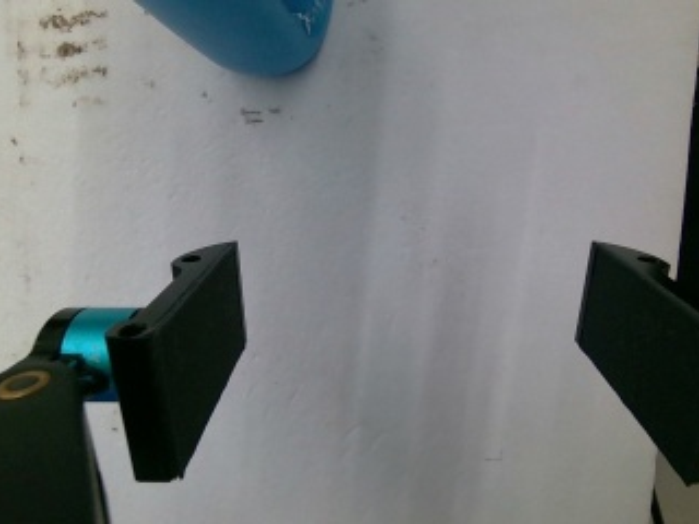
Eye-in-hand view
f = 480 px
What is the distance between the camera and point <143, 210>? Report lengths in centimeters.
roughly 20.0 centimeters
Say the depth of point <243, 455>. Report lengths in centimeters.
roughly 20.4 centimeters
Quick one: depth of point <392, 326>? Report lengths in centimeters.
roughly 18.9 centimeters
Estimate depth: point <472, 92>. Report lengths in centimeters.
roughly 17.6 centimeters
